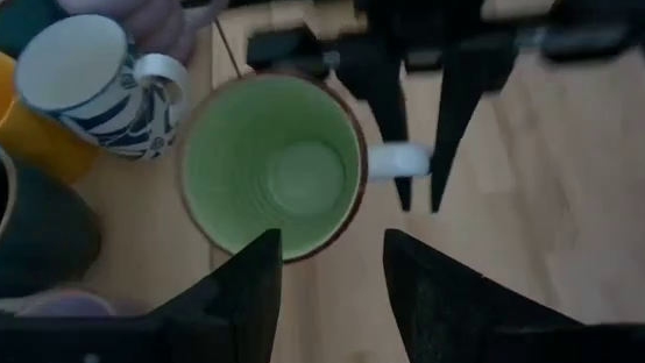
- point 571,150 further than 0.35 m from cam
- yes
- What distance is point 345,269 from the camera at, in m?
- 0.439 m
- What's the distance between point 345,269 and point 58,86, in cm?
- 32.7 cm
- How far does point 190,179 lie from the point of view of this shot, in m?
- 0.182 m
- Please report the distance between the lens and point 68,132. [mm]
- 303 mm
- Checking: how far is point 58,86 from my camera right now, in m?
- 0.246 m
